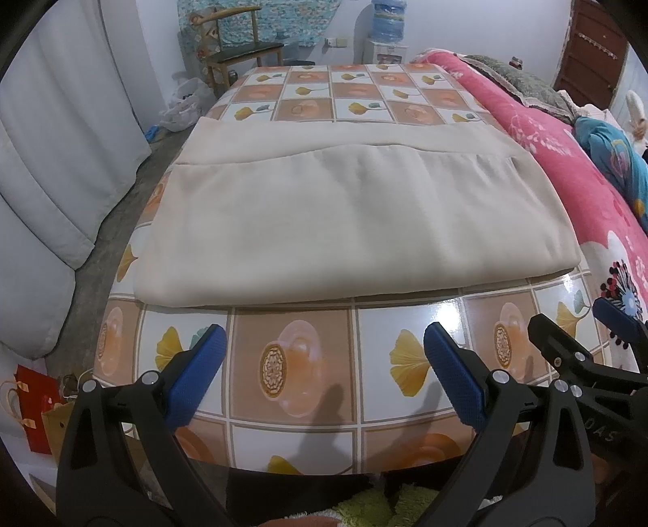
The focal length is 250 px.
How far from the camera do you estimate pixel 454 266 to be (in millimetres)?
175

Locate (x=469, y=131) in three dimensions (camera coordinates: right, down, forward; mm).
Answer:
(198, -176, 267)

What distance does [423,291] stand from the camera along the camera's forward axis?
0.661 ft

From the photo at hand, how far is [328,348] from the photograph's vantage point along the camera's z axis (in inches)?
7.09

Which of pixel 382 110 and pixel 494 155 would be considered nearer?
pixel 494 155

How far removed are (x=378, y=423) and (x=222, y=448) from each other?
0.394 feet

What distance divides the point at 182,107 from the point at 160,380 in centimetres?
171.4

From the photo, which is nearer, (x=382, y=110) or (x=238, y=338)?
(x=238, y=338)

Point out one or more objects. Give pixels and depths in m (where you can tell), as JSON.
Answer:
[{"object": "folded beige garment", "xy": [324, 218], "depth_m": 0.198}, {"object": "wooden chair", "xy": [244, 50]}, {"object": "tiled-pattern table", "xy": [291, 388], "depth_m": 0.164}]

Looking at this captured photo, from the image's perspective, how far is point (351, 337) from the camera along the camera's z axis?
7.24 inches

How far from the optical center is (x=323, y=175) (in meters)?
0.22

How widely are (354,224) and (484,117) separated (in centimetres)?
43.6

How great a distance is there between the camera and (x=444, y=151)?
241 millimetres

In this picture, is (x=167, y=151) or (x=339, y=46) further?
(x=339, y=46)

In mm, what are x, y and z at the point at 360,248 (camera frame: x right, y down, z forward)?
(26, -8, 183)

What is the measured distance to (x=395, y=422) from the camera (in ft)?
0.49

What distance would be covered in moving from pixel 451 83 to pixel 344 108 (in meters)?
0.33

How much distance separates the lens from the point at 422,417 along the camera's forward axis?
14.9 cm
